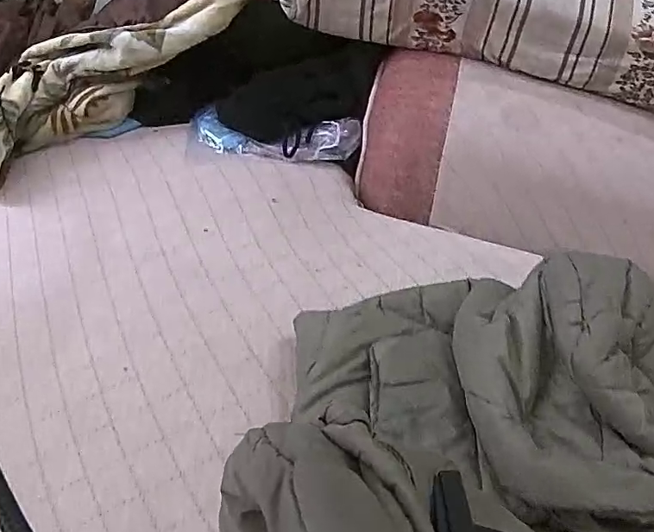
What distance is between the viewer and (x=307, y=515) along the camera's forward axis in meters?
0.088

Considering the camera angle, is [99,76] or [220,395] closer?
[220,395]

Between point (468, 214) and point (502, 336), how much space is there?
0.361 metres

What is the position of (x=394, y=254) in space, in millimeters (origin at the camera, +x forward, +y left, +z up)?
(624, -79, 14)

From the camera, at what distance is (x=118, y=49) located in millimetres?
659

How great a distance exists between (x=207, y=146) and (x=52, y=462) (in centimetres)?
49.0

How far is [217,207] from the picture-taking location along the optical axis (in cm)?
63.0

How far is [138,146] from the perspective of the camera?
72.0cm

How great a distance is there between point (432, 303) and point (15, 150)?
639 millimetres

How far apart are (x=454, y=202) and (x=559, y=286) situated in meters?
0.327

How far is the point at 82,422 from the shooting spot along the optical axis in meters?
0.386

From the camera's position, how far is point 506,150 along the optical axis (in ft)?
2.138

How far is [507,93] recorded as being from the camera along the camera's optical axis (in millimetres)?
658

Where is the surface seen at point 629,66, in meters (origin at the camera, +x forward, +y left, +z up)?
(0.597, -0.391, 0.287)

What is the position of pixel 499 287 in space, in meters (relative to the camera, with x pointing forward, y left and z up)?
(0.415, -0.139, -0.015)

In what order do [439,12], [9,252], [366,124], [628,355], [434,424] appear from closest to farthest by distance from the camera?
[434,424] → [628,355] → [9,252] → [439,12] → [366,124]

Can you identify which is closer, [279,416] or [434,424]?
[434,424]

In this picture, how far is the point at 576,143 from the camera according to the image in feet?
2.095

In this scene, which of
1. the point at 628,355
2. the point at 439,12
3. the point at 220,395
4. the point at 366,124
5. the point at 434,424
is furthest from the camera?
the point at 366,124

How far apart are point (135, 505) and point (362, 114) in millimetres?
598

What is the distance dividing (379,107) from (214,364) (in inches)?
17.15

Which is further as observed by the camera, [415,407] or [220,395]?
[220,395]

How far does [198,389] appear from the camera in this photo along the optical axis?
424 millimetres
